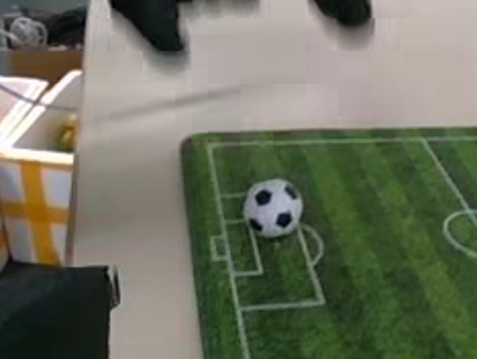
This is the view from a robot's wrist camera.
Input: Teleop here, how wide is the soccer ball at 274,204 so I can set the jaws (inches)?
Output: 0.9 in.
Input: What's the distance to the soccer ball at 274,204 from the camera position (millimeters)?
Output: 311 mm.
